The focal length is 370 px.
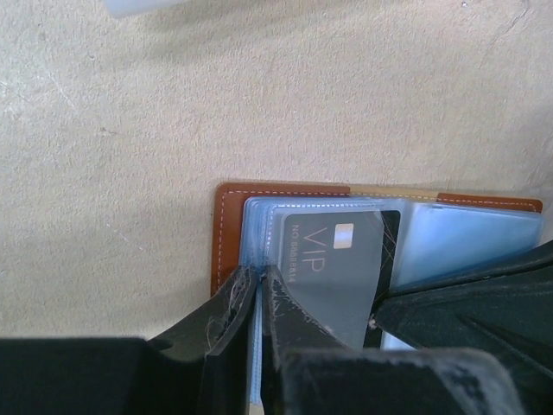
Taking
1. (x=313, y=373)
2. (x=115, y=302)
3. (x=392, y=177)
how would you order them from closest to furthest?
(x=313, y=373)
(x=115, y=302)
(x=392, y=177)

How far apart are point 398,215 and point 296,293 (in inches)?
2.20

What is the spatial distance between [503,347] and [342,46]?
134 mm

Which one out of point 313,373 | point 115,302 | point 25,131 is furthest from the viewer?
point 115,302

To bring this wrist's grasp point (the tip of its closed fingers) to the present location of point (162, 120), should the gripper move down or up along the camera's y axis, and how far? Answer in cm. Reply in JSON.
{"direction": "up", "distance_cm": 5.7}

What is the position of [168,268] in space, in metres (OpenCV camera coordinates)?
(-0.043, 0.024, 0.149)

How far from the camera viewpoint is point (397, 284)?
0.560 ft

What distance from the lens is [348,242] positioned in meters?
0.157

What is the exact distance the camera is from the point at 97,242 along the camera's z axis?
0.453ft

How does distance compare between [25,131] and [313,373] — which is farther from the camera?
[25,131]

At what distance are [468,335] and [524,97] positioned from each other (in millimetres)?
115

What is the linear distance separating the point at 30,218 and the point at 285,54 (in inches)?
4.28

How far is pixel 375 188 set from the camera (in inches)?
6.53

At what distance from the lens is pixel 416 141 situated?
165mm

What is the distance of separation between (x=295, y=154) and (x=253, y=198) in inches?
0.97

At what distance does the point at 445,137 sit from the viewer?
169 mm

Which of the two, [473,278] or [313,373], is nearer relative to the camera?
[313,373]

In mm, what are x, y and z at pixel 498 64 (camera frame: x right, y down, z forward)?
(100, -65, 166)

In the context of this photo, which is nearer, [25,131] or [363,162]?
[25,131]

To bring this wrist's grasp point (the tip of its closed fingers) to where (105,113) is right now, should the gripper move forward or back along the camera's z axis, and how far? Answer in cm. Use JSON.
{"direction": "back", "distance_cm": 2.1}

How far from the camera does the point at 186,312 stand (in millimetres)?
156

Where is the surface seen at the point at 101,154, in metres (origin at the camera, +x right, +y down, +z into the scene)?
(-0.061, -0.019, 0.130)

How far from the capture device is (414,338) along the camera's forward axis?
0.533 feet

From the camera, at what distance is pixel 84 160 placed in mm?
129

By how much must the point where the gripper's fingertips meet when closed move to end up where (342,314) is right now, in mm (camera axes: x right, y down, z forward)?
(37, 21, 18)

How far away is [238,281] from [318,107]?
75 mm

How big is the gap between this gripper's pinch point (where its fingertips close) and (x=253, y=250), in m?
0.010
